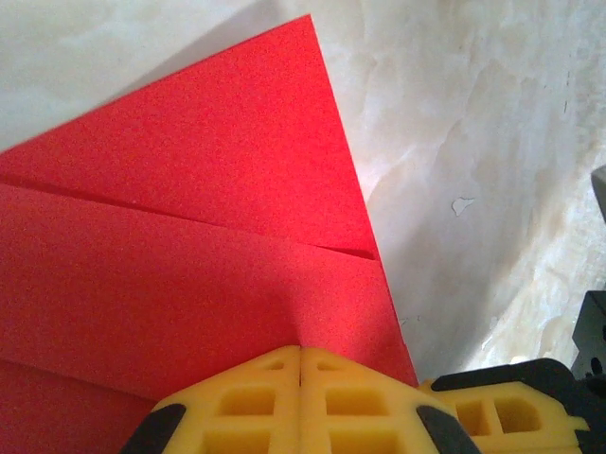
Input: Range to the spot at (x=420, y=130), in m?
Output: About 0.115 m from the camera.
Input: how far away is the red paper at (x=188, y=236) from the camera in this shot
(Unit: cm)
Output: It's 6.9 cm away.
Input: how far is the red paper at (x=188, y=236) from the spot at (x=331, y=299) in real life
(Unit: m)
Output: That's roughly 0.042 m.
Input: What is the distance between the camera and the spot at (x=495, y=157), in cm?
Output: 15.2 cm from the camera.
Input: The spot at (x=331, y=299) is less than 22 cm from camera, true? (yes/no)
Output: yes
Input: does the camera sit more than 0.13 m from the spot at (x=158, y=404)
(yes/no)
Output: no
